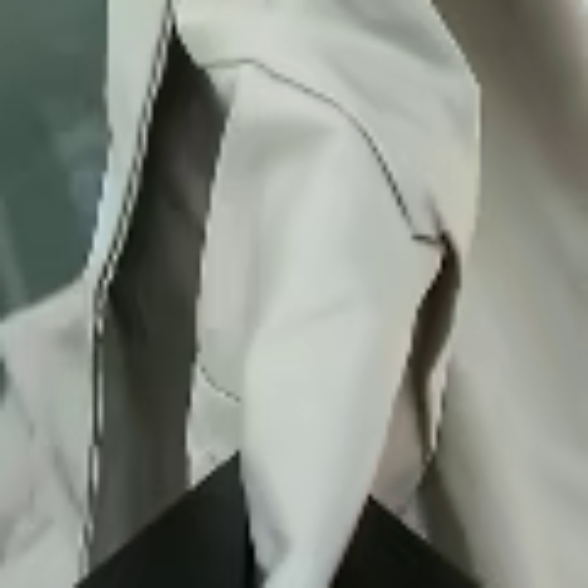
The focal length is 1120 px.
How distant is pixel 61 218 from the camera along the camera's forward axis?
2.042 ft

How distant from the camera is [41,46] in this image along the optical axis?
2.412 ft

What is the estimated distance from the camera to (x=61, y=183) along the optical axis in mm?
640

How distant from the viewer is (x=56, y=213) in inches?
24.67

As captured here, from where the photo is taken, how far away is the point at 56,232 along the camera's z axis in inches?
24.27

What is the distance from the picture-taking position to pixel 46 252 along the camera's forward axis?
0.609 metres

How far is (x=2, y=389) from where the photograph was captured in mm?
560

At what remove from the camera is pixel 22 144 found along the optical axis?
67.2 cm
